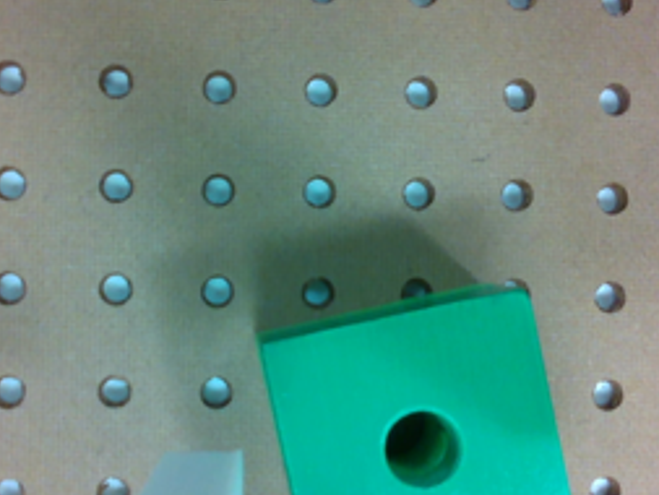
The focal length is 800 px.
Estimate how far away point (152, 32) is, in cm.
19.6
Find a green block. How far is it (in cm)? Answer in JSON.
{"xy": [405, 475], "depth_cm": 17.9}
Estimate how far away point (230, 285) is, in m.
0.200
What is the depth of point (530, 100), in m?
0.205
